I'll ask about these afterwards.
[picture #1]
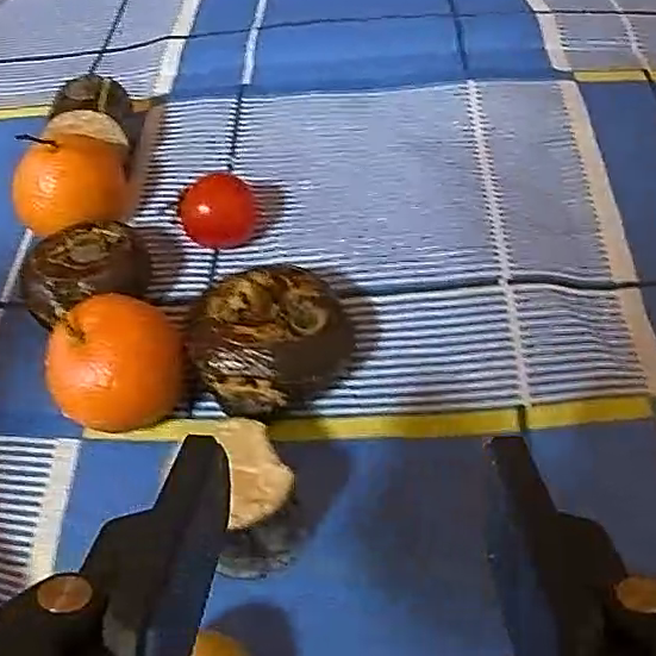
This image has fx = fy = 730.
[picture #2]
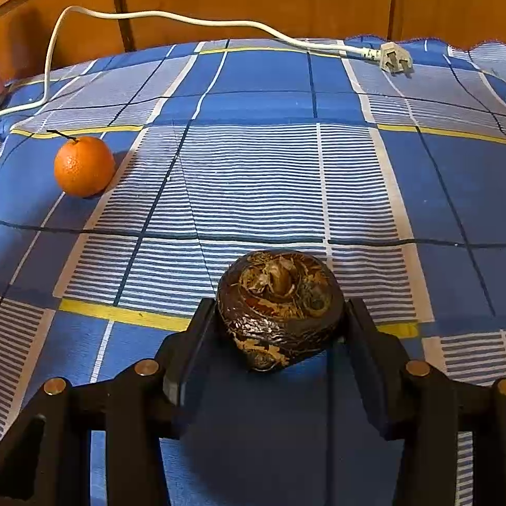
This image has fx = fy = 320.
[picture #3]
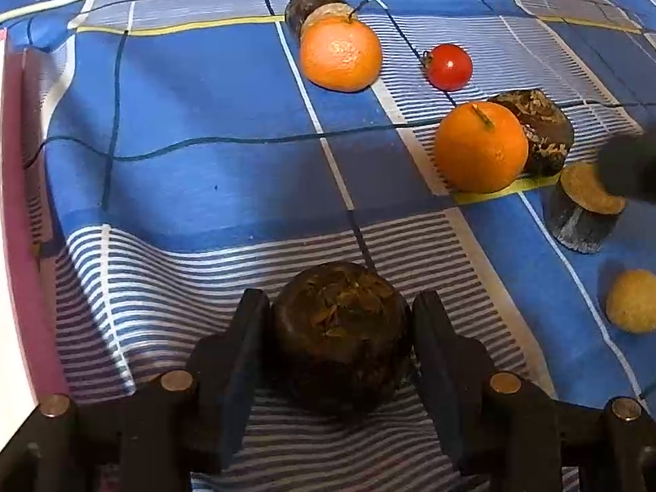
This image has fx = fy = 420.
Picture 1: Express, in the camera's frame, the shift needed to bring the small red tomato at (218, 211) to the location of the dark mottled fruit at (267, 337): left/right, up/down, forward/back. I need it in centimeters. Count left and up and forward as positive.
[-2.1, -3.6, -4.3]
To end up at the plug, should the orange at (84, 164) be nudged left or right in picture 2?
right
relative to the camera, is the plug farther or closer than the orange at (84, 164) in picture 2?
farther
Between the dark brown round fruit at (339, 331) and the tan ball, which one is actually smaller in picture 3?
tan ball
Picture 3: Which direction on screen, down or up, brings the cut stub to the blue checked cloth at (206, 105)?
up
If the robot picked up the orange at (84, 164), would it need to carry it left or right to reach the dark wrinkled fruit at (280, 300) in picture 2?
right
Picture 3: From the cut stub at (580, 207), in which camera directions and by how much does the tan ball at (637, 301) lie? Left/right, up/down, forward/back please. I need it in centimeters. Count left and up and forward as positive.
[-1.7, -3.5, -2.1]
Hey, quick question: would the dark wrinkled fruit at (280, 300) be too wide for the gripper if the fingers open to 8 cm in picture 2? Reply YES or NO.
NO
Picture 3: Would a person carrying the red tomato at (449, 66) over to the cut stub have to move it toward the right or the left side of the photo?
right
